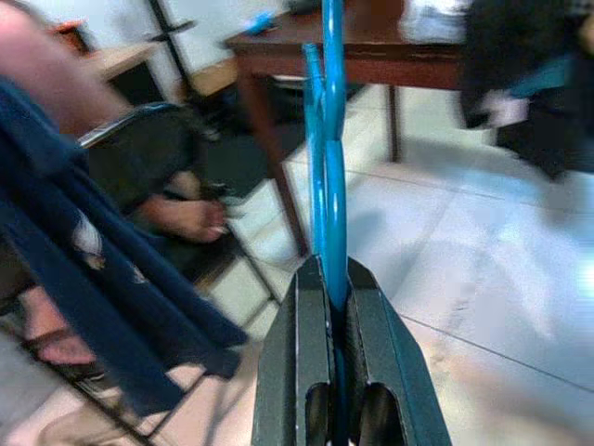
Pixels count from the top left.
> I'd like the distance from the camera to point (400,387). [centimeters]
6.5 centimeters
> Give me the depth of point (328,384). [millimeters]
65 millimeters
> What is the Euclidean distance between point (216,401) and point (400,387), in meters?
1.117 meters
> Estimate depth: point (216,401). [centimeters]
104.0 centimeters
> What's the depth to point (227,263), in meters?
0.846 meters
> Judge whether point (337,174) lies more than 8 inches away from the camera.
No
